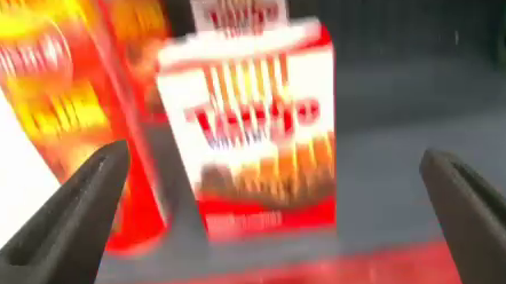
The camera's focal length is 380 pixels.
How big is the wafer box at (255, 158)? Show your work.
Actual size: about 13.9 cm
Edges: (241, 36), (265, 232)
Size in the image = sqrt((265 - 241)^2 + (232 - 36)^2) = 197 px
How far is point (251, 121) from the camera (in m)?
0.225
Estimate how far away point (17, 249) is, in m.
0.081
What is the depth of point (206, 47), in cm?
22.7
